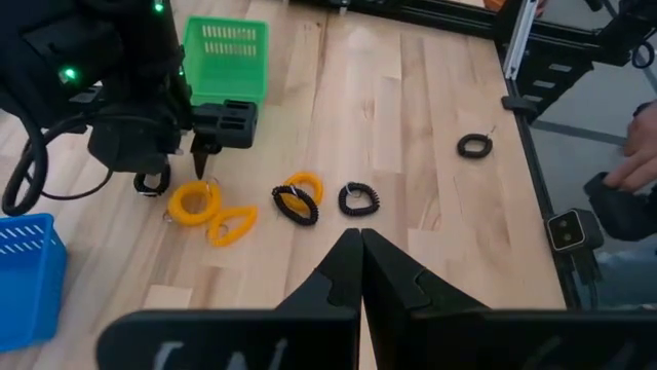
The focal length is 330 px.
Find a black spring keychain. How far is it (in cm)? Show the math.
Pixel: (356, 212)
Edges: (338, 199), (379, 199)
Size in pixels = 379 − 338 = 41 px
Actual size ≈ 5.2 cm
Distance = focal length × actual size ÷ size in pixels = 330 × 5.2 ÷ 41 = 41.9 cm
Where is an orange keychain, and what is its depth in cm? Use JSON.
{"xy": [302, 178], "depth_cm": 42.2}
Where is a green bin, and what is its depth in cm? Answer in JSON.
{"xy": [227, 42], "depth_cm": 50.7}
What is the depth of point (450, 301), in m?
0.06
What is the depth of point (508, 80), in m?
0.60
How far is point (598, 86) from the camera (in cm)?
208.3
